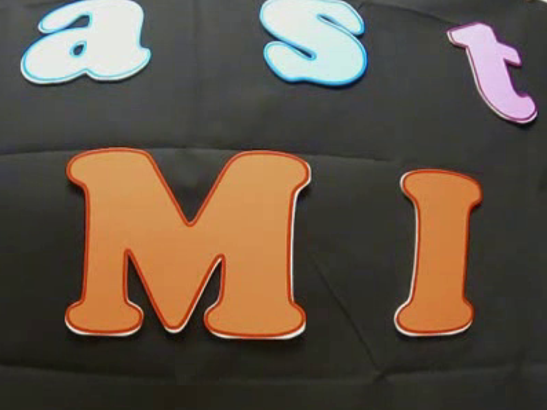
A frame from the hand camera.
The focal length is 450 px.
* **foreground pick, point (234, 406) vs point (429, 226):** Point (234, 406)
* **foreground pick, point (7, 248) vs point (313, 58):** Point (7, 248)
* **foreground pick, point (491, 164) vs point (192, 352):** Point (192, 352)
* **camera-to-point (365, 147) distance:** 29.6 inches
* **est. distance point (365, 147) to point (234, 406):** 20.8 inches
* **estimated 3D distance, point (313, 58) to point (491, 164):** 15.7 inches
